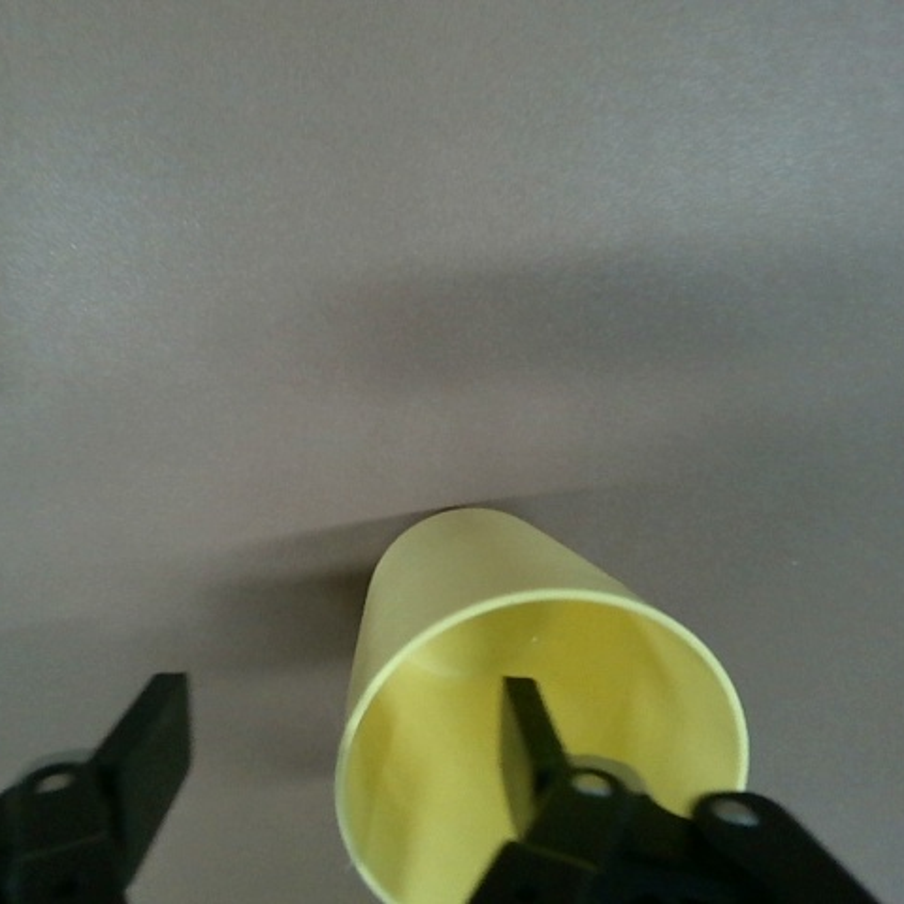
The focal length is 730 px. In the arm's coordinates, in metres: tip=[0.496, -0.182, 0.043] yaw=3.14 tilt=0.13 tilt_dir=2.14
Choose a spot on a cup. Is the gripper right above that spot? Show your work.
Cup: at (458, 603)
Going straight down, the gripper lands at: (342, 736)
Offset right in the picture ≈ 0.022 m
Offset up in the picture ≈ 0.042 m
Picture right, in the arm's axes = (cos(yaw), sin(yaw)) = (cos(3.14), sin(3.14)) = (-1.000, 0.002)
Picture up, in the arm's axes = (-sin(yaw), cos(yaw)) = (-0.002, -1.000)
Move = offset right × picture right + offset up × picture up = 0.022 × (-1.000, 0.002) + 0.042 × (-0.002, -1.000) = (-0.022, -0.042) m
Goal = tip + move = (0.496, -0.182) + (-0.022, -0.042) = (0.474, -0.224) m
Length of the move = √((-0.022)² + (-0.042)²) = 0.047 m
Lined up (within 0.02 m)? 0.047 ≥ 0.02, so no
